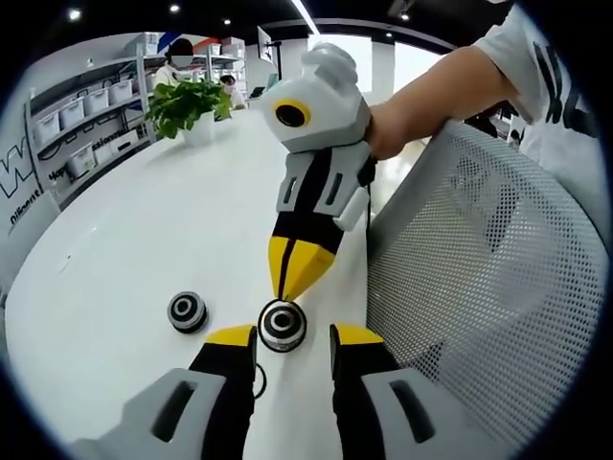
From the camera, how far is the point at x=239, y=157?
about 50.6 cm
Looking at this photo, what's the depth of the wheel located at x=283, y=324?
about 15.8 cm
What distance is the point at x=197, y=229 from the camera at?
about 28.2 cm
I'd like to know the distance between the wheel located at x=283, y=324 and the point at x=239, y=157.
about 47.5 cm
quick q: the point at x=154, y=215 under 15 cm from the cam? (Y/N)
N
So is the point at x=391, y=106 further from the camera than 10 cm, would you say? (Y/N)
Y
